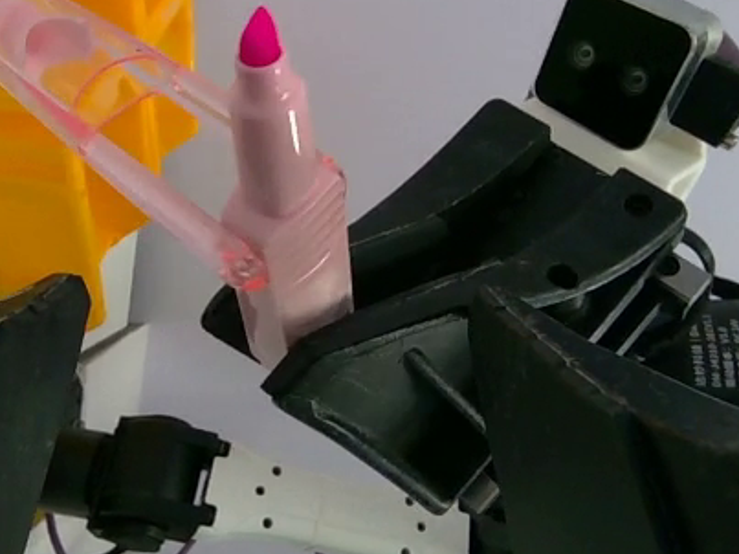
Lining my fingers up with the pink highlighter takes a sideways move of 0.3 centimeters to the right.
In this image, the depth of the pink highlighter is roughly 11.1 centimeters.
